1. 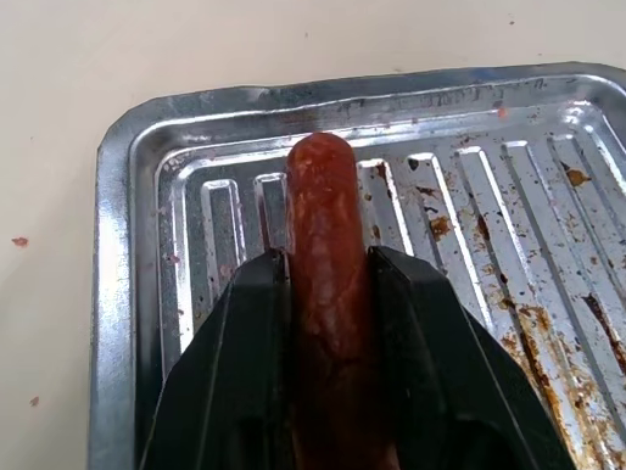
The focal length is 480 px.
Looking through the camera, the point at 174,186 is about 11.4 cm away.
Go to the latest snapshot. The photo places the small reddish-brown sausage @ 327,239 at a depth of 8.9 cm.
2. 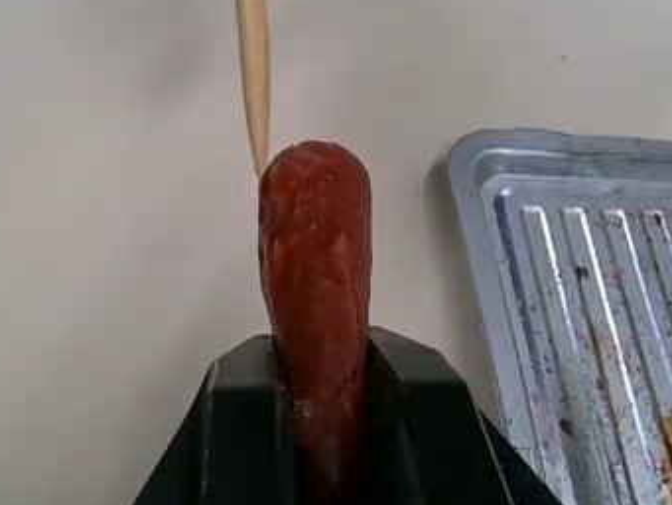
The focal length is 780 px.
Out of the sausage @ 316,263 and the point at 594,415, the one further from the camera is the point at 594,415.
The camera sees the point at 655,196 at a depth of 24.0 cm.
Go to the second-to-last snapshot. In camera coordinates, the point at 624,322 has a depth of 11.2 cm.
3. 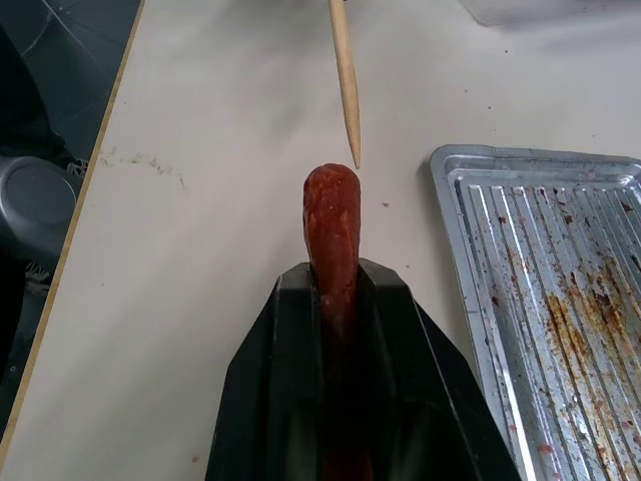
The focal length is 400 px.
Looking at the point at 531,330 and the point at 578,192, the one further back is the point at 578,192.
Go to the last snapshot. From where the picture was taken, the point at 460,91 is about 26.2 cm away.
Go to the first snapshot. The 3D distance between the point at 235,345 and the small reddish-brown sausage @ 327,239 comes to 3.1 cm.
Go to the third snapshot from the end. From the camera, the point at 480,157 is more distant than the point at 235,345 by 6.4 cm.
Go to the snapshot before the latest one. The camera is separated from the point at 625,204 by 23.7 cm.
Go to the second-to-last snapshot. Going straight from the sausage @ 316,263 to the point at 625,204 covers 17.9 cm.
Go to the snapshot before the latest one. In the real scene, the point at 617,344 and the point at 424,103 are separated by 9.4 cm, point to point.
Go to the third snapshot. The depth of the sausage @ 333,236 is 8.1 cm.
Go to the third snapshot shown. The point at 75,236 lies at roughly 18.0 cm from the camera.
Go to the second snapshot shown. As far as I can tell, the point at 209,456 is 6.4 cm from the camera.
